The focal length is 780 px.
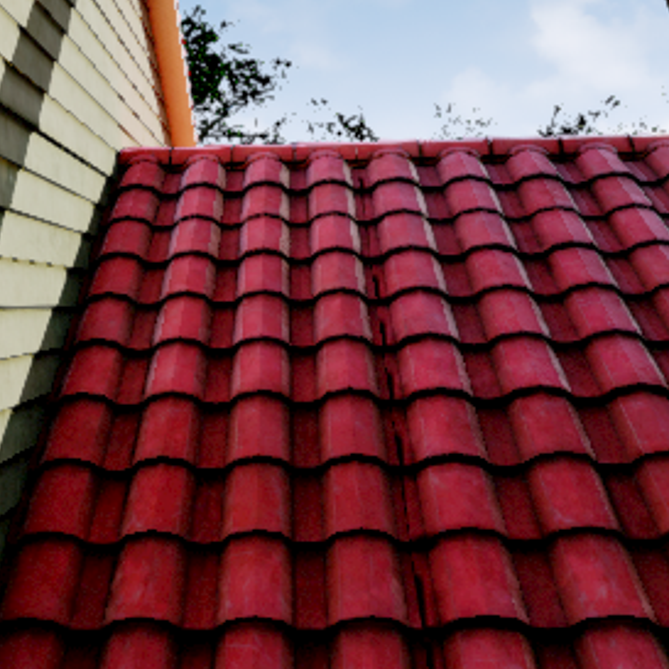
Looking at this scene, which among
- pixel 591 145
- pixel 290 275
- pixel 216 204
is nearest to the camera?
pixel 290 275

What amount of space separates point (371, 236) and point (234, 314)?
1229mm

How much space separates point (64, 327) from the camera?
190 inches

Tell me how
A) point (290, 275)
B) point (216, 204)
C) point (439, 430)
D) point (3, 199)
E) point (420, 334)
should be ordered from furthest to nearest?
point (216, 204) → point (290, 275) → point (420, 334) → point (439, 430) → point (3, 199)

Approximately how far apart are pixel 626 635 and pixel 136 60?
5.84 metres

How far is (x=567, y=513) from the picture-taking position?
4049 mm

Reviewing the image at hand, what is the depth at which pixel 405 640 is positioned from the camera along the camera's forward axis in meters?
3.68

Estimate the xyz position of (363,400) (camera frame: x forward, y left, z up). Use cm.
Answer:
(452, -14, -34)

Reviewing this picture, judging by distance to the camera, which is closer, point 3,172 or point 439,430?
point 3,172

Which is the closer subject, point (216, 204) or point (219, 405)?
point (219, 405)

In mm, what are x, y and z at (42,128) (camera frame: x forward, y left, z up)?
(4269, 1689, 1197)

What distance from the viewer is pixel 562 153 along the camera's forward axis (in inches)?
252

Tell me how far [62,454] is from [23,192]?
4.63 ft

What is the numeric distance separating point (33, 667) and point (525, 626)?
2126 mm

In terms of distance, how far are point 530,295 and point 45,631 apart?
339cm

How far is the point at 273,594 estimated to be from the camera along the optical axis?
3721 millimetres

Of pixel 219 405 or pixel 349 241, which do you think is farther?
pixel 349 241

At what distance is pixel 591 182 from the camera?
611cm

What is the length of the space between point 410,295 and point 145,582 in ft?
7.82

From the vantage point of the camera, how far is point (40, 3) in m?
4.19

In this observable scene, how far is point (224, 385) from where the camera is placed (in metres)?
4.63

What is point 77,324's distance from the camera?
16.3 ft

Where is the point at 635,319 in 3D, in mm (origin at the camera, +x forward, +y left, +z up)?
(5089, -1843, 136)
